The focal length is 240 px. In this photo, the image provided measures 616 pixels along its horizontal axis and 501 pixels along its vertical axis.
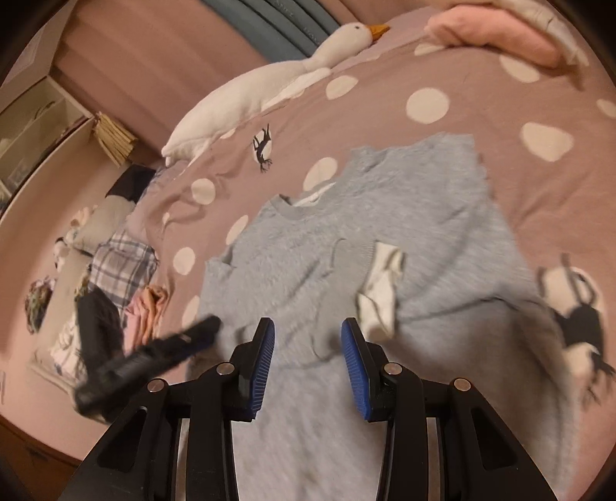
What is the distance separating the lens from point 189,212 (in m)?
0.527

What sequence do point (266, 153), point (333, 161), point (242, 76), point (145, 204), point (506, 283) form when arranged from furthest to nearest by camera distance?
point (145, 204)
point (242, 76)
point (266, 153)
point (333, 161)
point (506, 283)

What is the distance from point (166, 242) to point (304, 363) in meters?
0.540

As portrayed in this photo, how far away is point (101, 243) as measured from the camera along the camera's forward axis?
0.818 m

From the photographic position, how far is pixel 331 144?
351 millimetres

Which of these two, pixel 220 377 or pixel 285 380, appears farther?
pixel 285 380

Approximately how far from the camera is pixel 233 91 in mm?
487

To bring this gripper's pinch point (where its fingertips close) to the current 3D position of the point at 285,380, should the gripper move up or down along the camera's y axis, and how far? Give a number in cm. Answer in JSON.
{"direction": "down", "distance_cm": 7.1}

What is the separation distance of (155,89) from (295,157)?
124.1 cm

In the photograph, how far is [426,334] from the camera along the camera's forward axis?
0.505 ft

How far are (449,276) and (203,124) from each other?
642mm

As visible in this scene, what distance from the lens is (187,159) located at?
589mm

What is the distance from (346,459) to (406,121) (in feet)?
1.273

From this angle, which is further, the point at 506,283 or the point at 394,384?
the point at 506,283

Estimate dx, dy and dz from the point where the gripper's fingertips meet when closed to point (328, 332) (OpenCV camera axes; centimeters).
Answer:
(1.8, 2.1, 7.6)

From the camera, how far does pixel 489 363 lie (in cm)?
11.2

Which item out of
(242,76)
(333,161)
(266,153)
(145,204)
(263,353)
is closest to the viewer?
(263,353)

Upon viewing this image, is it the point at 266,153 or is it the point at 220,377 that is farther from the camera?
the point at 266,153

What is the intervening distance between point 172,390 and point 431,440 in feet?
0.492

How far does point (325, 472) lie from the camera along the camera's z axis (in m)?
0.130

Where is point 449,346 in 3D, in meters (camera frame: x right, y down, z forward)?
(0.098, 0.055, 0.138)

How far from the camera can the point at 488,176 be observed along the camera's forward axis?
0.179 m

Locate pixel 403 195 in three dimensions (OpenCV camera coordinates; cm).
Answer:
(10.1, -7.4, 22.8)

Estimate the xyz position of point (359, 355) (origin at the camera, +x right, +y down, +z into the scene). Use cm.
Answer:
(2.1, 3.5, 9.0)

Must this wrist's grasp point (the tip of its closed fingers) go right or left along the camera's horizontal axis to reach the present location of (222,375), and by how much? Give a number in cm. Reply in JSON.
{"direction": "left", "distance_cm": 3.1}

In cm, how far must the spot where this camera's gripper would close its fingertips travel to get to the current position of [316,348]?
8.5

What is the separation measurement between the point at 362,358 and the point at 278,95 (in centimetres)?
62.6
